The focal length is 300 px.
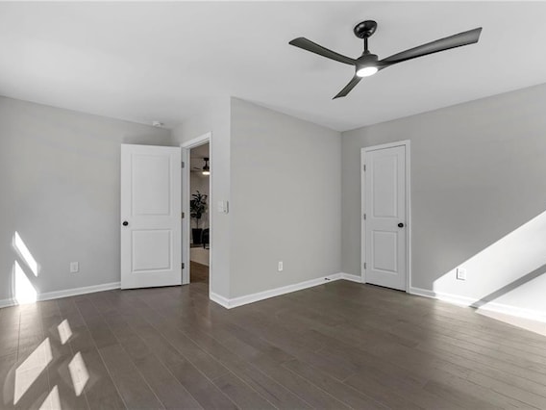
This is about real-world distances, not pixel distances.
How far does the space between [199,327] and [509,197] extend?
3664mm

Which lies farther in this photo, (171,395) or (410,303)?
(410,303)

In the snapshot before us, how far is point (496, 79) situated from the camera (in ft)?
10.1

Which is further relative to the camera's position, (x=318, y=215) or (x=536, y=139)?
(x=318, y=215)

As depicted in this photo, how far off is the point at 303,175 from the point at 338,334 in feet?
7.63

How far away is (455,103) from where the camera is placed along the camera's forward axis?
12.4ft

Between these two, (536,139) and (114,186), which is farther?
(114,186)

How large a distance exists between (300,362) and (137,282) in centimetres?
291

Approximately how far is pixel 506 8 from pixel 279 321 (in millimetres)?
3117

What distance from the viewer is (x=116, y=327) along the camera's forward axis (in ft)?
9.41

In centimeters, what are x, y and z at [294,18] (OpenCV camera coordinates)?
(15, -131, 210)

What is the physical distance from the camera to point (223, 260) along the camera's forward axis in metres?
3.58

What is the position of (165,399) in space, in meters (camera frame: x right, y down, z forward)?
(-0.66, 1.20, 1.82)

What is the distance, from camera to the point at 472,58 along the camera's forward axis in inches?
105

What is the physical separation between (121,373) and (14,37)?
2.67 m

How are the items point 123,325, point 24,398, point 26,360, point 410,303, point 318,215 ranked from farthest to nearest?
point 318,215, point 410,303, point 123,325, point 26,360, point 24,398

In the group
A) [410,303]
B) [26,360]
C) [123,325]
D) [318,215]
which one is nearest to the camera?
[26,360]

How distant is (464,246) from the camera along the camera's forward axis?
146 inches

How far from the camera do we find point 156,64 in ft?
8.89

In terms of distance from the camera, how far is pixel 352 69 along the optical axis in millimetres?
2820

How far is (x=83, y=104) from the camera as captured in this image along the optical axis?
3.73 metres

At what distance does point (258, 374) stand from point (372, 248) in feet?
10.0

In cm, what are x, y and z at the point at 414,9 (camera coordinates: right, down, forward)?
(95, -131, 201)
